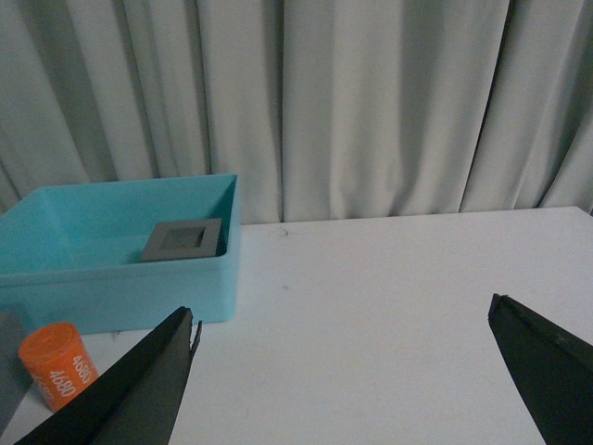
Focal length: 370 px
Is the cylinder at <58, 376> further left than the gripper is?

Yes.

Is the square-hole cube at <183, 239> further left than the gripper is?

Yes.

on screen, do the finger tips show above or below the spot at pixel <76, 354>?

Above.

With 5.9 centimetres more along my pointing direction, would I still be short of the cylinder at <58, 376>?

Yes.

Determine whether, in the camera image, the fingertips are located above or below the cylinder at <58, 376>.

Above.

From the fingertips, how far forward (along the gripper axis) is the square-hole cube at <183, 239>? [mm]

330 millimetres.

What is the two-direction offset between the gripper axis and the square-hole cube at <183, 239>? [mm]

156 millimetres left, 184 millimetres down.

